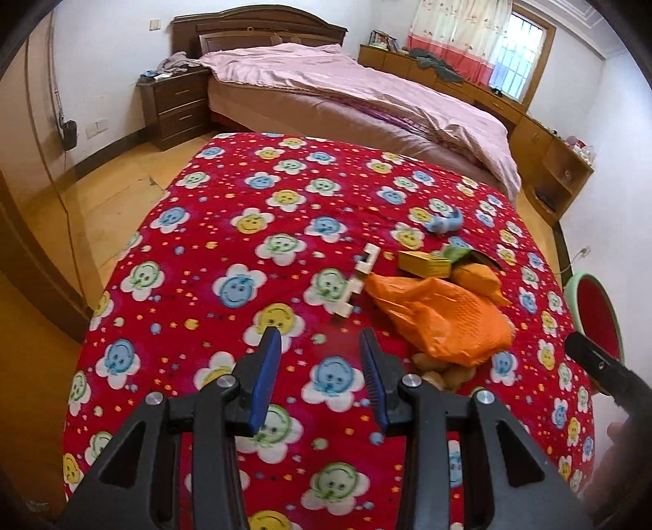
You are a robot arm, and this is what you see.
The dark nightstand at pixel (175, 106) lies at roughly 116.1 centimetres from the camera.
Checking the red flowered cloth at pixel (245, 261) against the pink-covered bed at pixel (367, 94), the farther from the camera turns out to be the pink-covered bed.
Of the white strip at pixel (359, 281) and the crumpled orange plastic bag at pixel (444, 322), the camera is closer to the crumpled orange plastic bag.
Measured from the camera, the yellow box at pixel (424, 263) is 19.2 centimetres away.
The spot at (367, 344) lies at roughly 10.4 centimetres from the camera.
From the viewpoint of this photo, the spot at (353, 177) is 31.2 centimetres away.
